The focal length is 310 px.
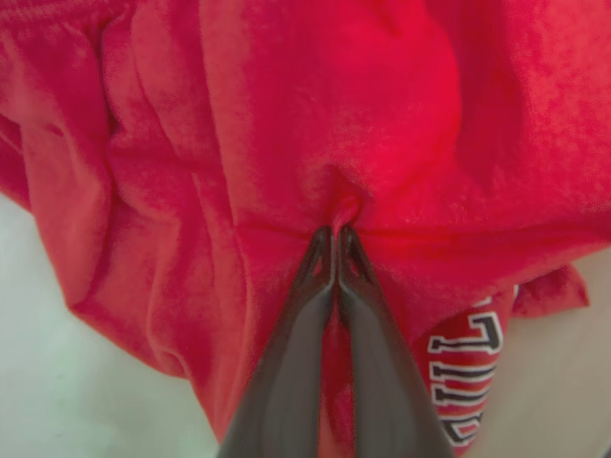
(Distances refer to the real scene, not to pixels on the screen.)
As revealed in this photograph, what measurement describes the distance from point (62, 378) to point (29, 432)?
0.021m

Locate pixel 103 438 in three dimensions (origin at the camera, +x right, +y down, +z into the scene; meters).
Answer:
(-0.074, 0.077, 0.116)

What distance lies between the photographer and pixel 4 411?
108 mm

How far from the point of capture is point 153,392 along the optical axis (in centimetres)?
11.9

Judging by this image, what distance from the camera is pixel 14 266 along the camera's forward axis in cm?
11.0

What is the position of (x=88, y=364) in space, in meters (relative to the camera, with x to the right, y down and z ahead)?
(-0.079, 0.049, 0.116)

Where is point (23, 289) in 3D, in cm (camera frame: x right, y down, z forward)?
(-9.9, 2.1, 11.2)

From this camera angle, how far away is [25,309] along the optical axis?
0.367 feet

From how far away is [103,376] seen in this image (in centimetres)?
11.6

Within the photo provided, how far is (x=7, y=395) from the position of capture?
108 millimetres

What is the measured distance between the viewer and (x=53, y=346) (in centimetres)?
11.4

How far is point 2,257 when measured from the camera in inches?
4.30

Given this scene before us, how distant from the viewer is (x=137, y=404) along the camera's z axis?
118 millimetres
